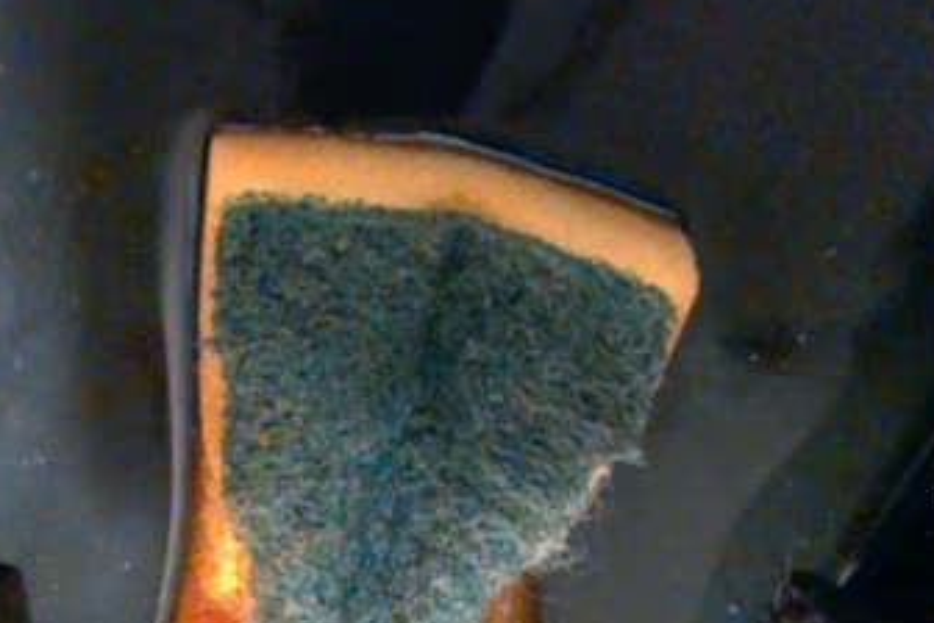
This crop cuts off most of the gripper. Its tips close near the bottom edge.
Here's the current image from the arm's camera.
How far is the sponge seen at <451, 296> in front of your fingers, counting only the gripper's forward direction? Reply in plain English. To be level with the sponge seen at <451, 296>, the gripper must still advance 0.012 m.
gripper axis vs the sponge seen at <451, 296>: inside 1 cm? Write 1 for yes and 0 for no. 0
